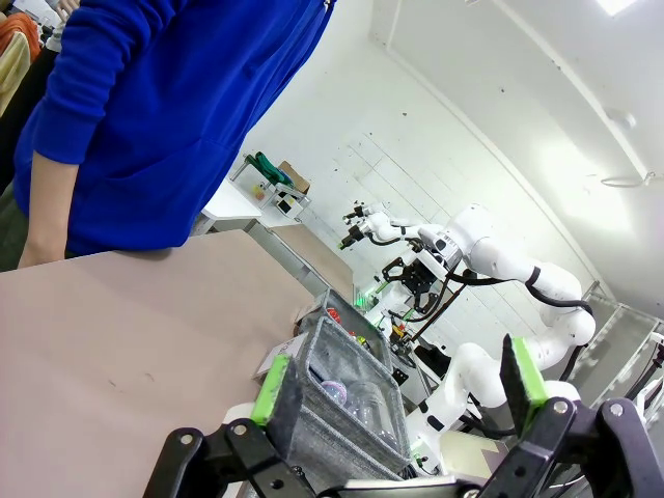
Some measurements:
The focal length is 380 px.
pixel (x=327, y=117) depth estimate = 3.59 metres
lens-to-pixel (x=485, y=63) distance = 2.54 metres
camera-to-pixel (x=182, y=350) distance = 0.47 metres
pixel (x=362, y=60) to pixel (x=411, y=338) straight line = 2.80 metres
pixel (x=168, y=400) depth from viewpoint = 0.37 metres
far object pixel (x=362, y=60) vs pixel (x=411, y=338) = pixel (x=362, y=60)
